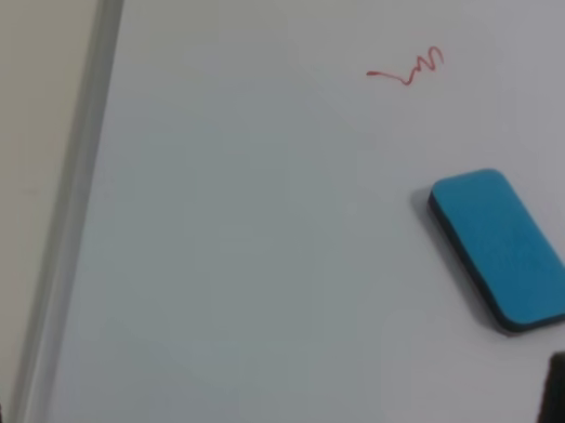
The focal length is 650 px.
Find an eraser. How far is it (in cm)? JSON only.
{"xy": [500, 246], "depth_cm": 39.1}
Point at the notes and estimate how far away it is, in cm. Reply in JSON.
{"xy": [416, 69], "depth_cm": 50.2}
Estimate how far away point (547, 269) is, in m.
0.380
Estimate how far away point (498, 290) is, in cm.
37.5
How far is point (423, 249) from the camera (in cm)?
41.1
